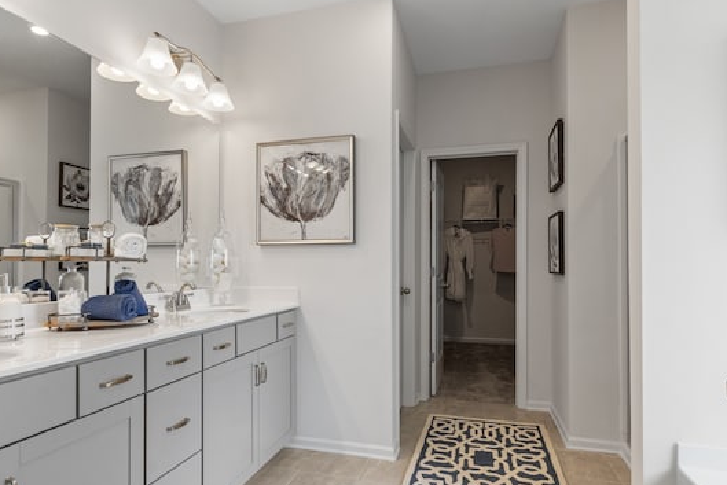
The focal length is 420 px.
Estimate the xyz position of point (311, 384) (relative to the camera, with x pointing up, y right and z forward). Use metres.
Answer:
(-0.89, -0.33, 2.61)

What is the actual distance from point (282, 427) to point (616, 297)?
7.14ft

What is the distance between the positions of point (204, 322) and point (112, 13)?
160cm

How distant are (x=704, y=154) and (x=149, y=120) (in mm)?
2520

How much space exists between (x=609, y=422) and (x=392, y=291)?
1.58 m

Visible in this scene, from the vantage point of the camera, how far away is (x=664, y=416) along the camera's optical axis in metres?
1.40

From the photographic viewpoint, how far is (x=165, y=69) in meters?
2.33

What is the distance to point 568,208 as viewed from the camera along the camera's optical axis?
8.93ft

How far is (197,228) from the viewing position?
266 cm

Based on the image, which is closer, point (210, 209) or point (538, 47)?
point (210, 209)

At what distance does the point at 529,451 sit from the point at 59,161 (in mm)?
2899

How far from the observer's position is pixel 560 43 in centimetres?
307

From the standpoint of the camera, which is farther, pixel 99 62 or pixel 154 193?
pixel 154 193

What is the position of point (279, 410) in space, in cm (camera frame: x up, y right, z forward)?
(-97, -49, 240)

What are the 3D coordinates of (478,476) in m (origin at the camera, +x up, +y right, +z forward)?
(-1.24, 0.61, 2.21)

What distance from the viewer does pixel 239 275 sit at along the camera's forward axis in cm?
275

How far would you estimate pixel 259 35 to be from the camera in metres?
2.85

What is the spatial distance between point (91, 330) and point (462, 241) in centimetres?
467

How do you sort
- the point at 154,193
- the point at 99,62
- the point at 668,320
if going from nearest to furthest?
1. the point at 668,320
2. the point at 99,62
3. the point at 154,193

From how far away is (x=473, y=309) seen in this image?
5971 mm

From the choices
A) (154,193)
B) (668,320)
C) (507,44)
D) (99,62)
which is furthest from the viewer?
(507,44)

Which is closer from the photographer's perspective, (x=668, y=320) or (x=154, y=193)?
(x=668, y=320)

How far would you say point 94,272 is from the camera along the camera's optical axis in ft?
6.46
